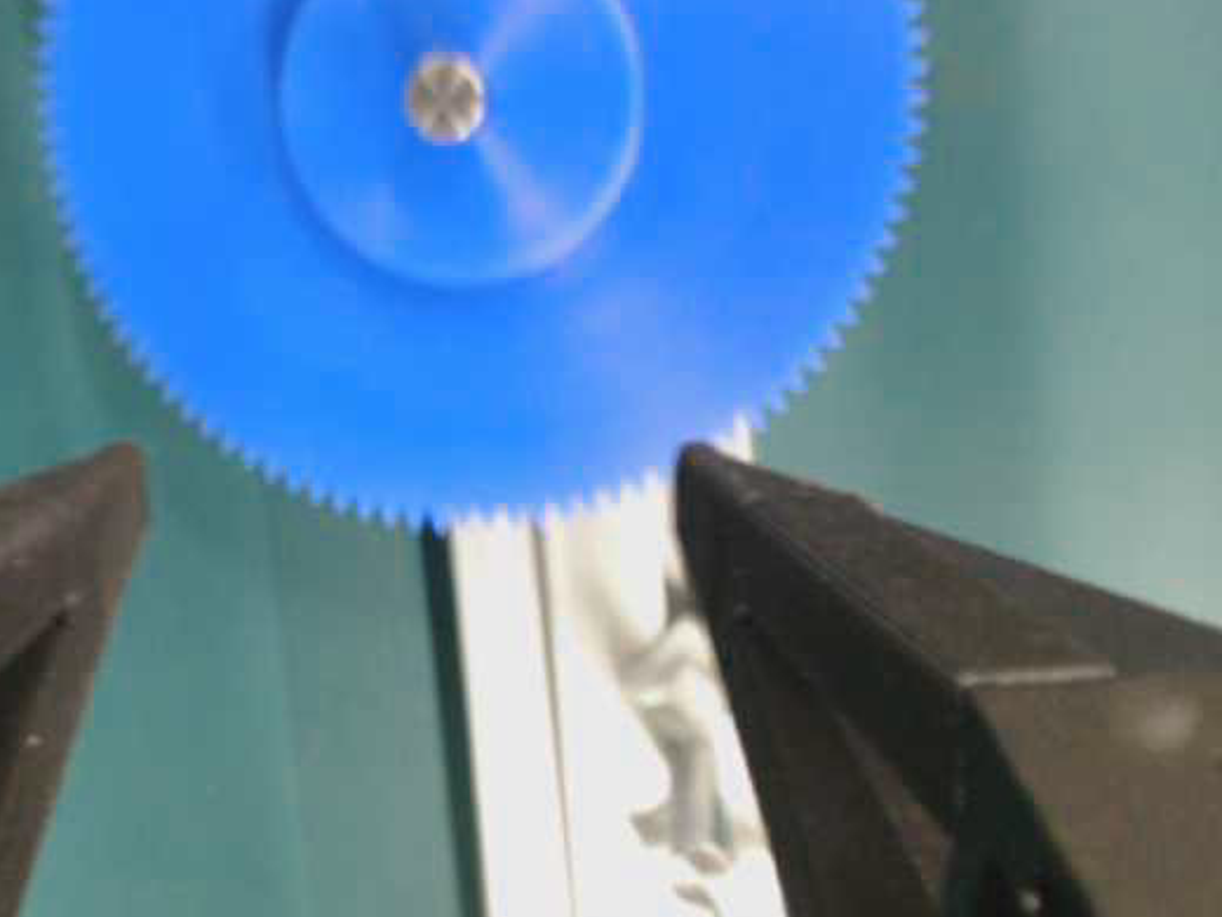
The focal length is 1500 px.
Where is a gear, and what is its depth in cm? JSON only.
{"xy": [482, 182], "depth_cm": 26.0}
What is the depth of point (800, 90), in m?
0.256
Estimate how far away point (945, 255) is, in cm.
30.8
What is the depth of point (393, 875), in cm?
32.7
